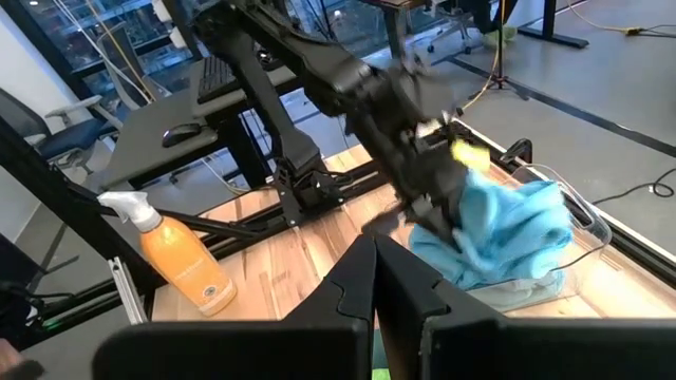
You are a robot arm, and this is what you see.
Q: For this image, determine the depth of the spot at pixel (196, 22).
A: 0.495 metres
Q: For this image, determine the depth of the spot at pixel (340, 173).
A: 0.781 metres
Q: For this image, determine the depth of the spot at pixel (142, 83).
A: 2.492 metres
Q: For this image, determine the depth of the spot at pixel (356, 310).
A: 0.060 metres
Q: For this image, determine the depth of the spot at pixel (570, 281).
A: 0.470 metres
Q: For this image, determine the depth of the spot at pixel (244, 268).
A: 0.664 metres
